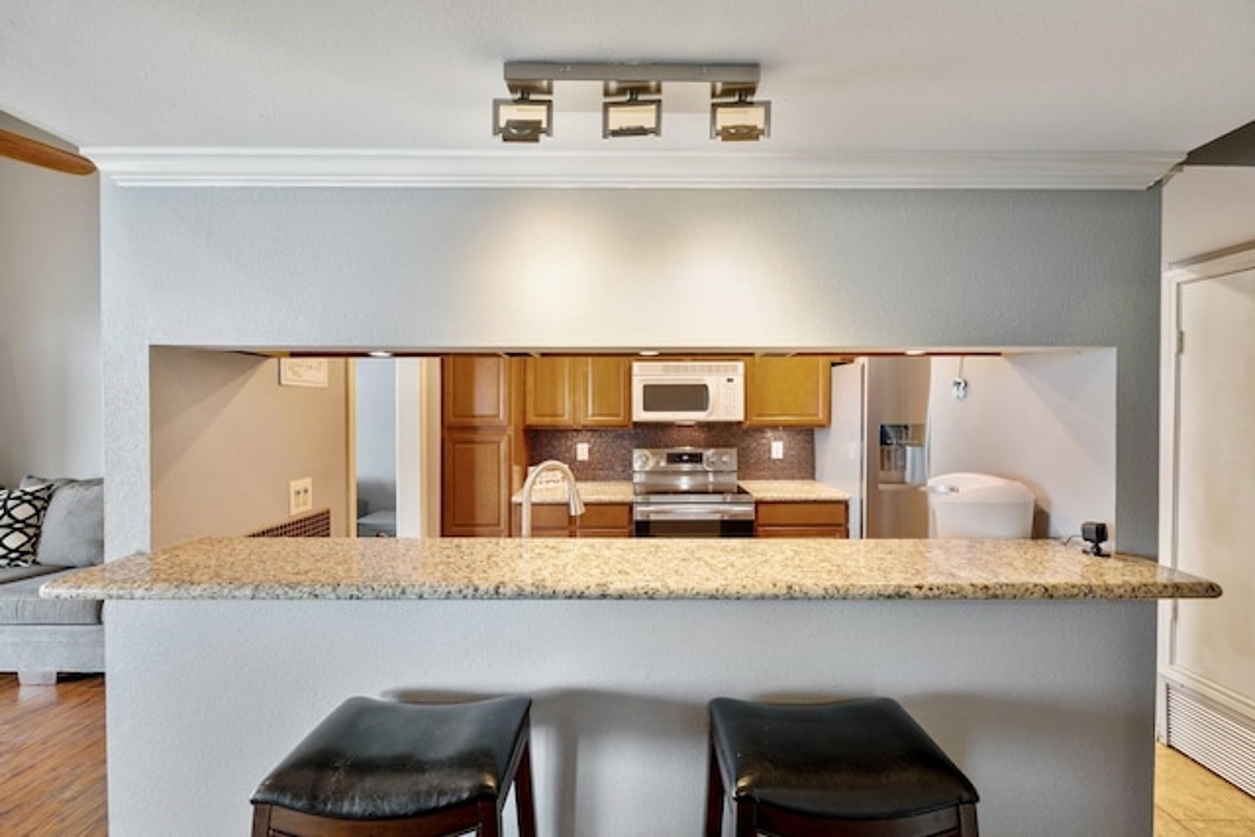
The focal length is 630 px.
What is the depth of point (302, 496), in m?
2.210
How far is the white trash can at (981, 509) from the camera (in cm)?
185.7
